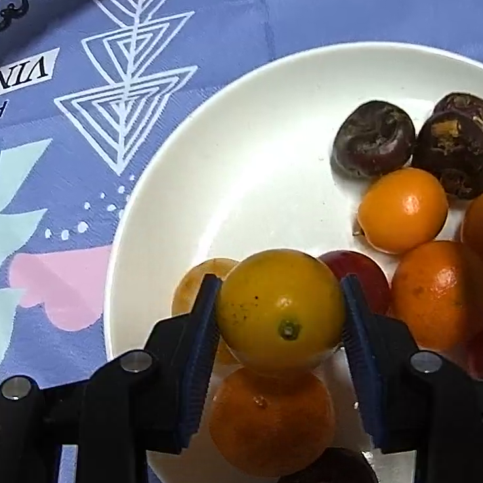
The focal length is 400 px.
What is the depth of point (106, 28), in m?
0.28
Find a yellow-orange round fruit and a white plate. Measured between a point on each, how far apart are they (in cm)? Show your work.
Yellow-orange round fruit: pixel (279, 304), depth ~ 9.2 cm
White plate: pixel (243, 180), depth ~ 19.9 cm
Difference across the image ~ 3.6 cm
Depth difference = 19.9 - 9.2 = 10.7 cm
Straight-line distance = sqrt(difference across the image**2 + depth difference**2) = sqrt(3.6**2 + 10.7**2) = 11.3 cm
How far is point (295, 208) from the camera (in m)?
0.20
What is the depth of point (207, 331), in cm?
9.3
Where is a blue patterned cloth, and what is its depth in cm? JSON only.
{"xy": [20, 186], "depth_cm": 22.3}
